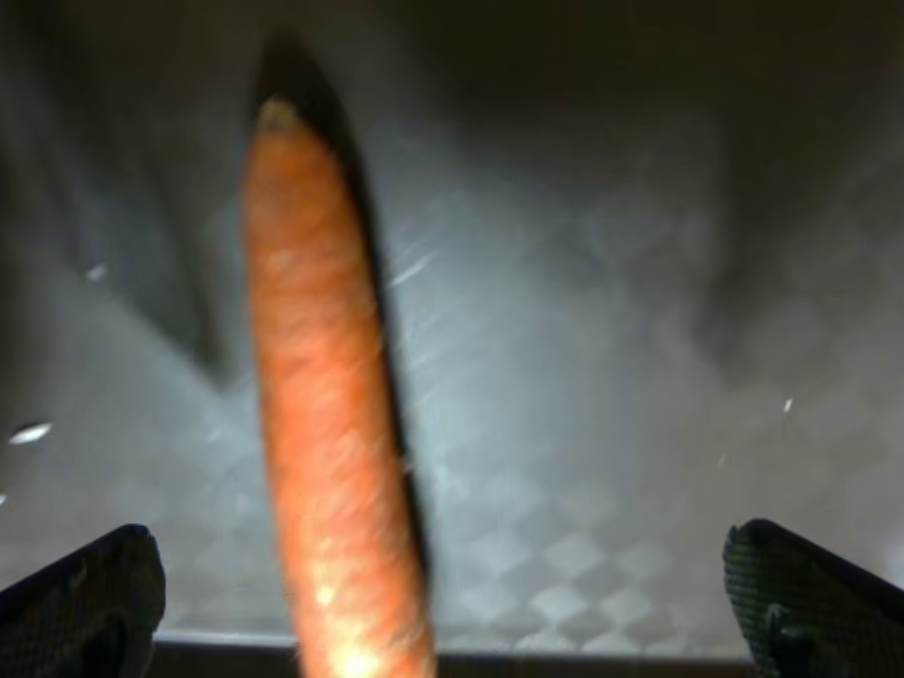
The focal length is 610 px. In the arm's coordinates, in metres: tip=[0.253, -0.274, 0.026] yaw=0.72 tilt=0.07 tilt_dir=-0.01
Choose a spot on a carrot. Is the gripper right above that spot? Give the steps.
Carrot: pixel (345, 539)
Where the gripper would land: (425, 434)
Offset right in the image ≈ -0.014 m
Offset up in the image ≈ -0.002 m
Image right, in the arm's axes = (cos(yaw), sin(yaw)) = (cos(0.72), sin(0.72)) = (0.752, 0.659)
Image up, in the arm's axes = (-sin(yaw), cos(yaw)) = (-0.659, 0.752)
Move = offset right × image right + offset up × image up = -0.014 × (0.752, 0.659) + (-0.002) × (-0.659, 0.752) = (-0.009, -0.011) m
Target = tip + move = (0.253, -0.274) + (-0.009, -0.011) = (0.244, -0.285) m
Length of the move = √((-0.009)² + (-0.011)²) = 0.014 m
Lined up (within 0.02 m)? 0.014 < 0.02, so yes
